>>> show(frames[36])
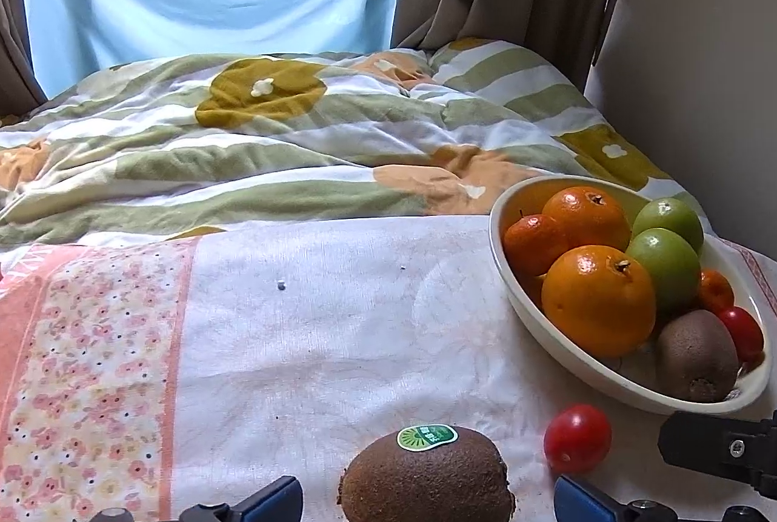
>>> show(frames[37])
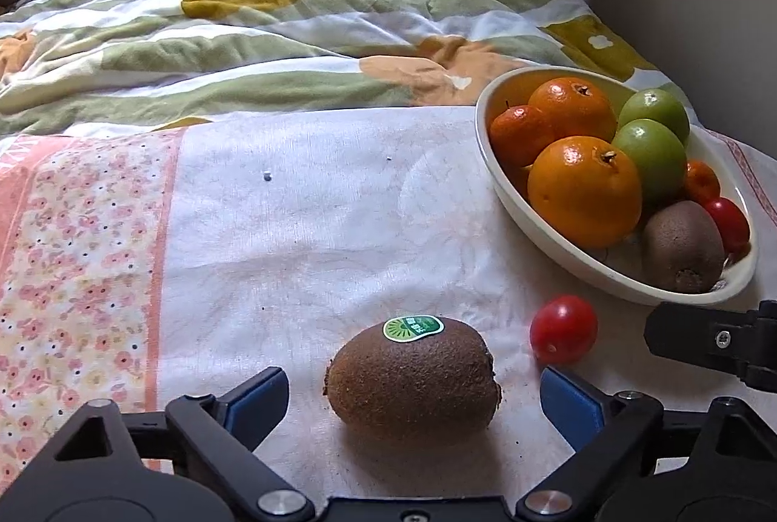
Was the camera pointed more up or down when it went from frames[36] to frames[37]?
down
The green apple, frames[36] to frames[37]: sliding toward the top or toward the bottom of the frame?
toward the top
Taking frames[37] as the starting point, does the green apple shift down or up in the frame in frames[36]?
down
